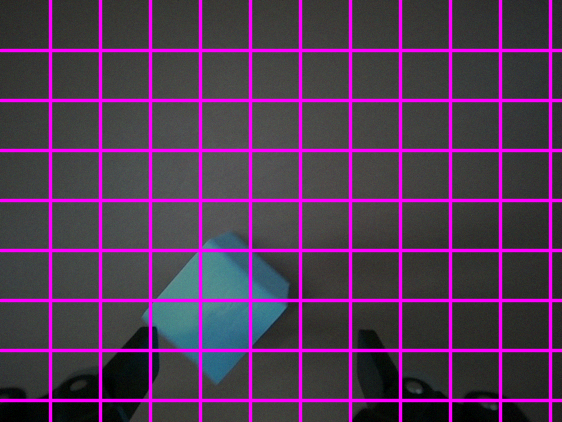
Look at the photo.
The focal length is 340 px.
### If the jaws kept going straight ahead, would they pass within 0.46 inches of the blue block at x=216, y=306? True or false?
false

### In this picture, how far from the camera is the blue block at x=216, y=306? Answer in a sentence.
Its depth is about 7.7 inches.

